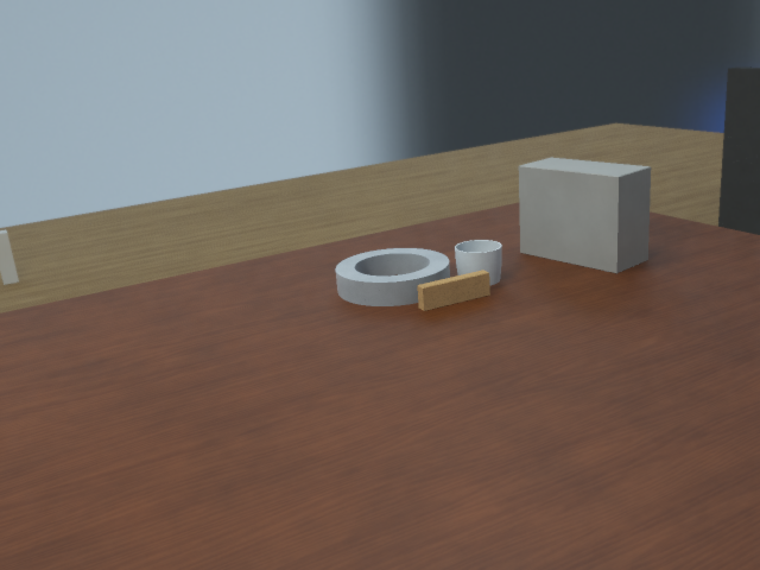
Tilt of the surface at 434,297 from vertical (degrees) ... 0 deg
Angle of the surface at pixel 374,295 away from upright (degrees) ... 0 deg
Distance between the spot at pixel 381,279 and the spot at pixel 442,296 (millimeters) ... 61 millimeters
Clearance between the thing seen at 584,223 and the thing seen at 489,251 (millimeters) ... 73 millimeters
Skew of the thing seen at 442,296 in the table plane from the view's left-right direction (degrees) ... 26 deg
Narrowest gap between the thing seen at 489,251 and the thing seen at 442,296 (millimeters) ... 16 millimeters
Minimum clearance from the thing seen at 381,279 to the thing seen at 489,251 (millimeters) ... 7 millimeters
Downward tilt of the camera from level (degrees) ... 18 deg
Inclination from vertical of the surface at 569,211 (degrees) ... 0 deg
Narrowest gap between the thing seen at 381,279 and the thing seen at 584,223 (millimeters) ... 108 millimeters
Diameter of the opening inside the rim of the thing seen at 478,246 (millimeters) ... 44 millimeters
